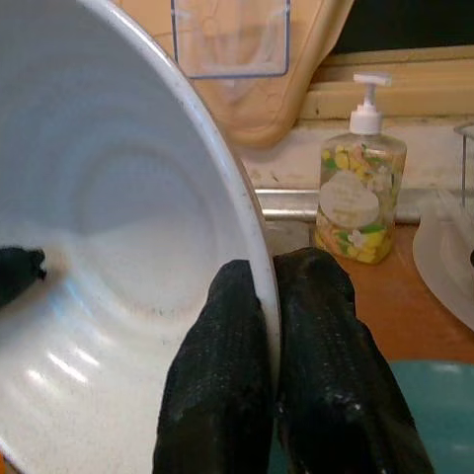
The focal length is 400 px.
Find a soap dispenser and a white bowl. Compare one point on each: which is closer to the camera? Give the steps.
Soap dispenser: at (362, 160), depth ≈ 38.3 cm
White bowl: at (68, 142), depth ≈ 14.9 cm
Depths: 14.9 < 38.3
Closer: white bowl
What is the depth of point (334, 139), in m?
0.406
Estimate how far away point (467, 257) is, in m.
0.374
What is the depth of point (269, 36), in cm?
43.4
